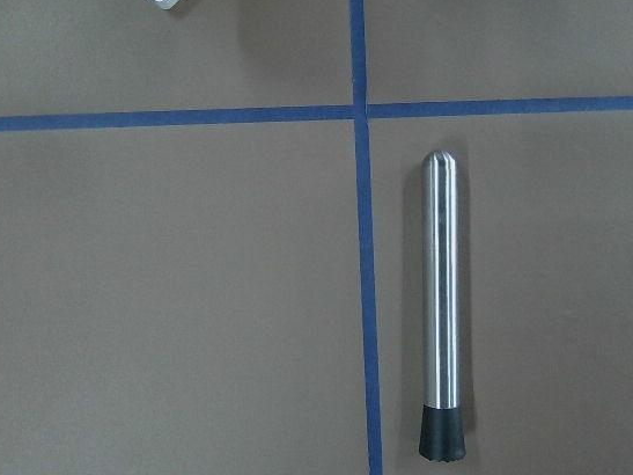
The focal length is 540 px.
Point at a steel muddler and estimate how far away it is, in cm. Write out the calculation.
Pixel: (439, 311)
Endpoints: (442, 152), (442, 461)
Size in the image = 461 − 152 = 309 px
Real size ≈ 21.0 cm
Distance from the camera = focal length × real size / size in the image = 540 × 21.0 / 309 = 36.7 cm
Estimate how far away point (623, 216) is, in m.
0.385
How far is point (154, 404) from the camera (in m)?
0.378
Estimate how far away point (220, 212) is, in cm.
37.3
